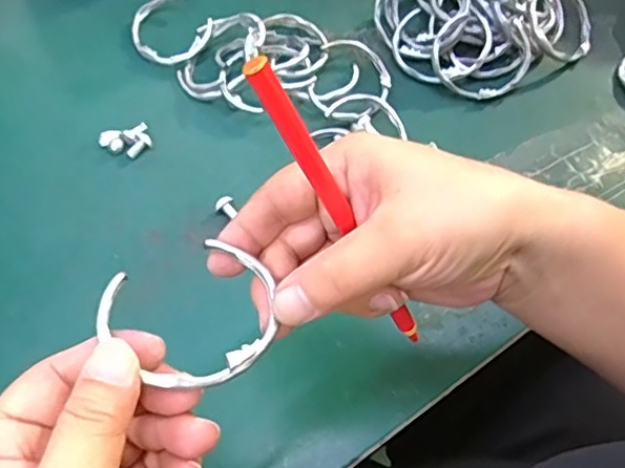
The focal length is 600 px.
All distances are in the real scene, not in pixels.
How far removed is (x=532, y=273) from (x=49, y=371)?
181 mm

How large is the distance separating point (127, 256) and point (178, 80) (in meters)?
0.138

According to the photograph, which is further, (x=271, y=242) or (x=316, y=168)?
(x=271, y=242)

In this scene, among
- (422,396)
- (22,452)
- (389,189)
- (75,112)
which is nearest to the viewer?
(22,452)

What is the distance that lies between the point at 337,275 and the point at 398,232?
0.088ft

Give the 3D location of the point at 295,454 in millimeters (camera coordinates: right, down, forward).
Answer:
(-9, 115, 311)

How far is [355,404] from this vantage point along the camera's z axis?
0.321 m

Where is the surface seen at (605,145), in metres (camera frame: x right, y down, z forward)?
(0.198, -0.060, 0.404)

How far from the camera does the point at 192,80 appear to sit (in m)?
0.425

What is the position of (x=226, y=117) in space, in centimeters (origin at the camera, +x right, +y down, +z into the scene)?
(-5.9, -8.0, 41.0)

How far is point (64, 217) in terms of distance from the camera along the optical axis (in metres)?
0.380

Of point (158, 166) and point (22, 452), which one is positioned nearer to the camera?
point (22, 452)

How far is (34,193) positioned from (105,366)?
0.234 m

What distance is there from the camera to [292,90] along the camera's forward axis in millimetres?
411

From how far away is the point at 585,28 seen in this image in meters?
0.446

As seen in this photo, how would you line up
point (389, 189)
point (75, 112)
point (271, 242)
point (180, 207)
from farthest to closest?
point (75, 112)
point (180, 207)
point (271, 242)
point (389, 189)

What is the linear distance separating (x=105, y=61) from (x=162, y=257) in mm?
167

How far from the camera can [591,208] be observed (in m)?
0.234

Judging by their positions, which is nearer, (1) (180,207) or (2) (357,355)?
(2) (357,355)

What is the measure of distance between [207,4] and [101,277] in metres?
0.233

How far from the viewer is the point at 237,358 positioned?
0.213 metres

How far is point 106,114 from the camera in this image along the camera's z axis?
41.1cm

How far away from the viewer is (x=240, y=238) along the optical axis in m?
0.243
